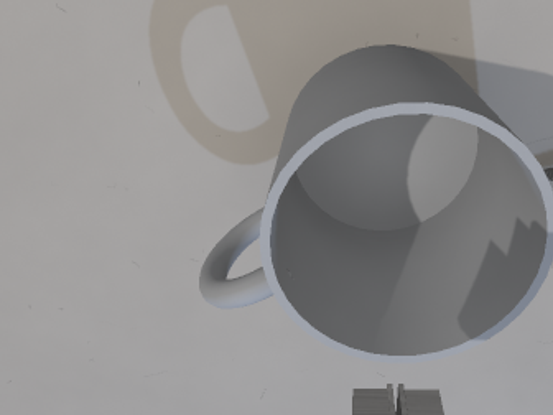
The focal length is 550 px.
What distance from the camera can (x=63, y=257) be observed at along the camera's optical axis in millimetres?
274

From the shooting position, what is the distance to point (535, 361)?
27.6 cm

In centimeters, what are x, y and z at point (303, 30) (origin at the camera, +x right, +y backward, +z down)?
(1.1, -21.6, -7.0)

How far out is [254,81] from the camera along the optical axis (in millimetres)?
227

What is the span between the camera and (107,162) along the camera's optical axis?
0.819ft

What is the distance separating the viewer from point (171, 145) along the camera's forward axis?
0.798ft

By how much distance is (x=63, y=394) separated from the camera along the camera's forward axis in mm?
314

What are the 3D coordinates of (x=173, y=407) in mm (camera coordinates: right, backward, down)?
(-55, -311, 110)

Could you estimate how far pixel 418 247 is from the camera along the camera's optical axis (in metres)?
0.226

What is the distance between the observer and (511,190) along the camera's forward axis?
0.180 meters
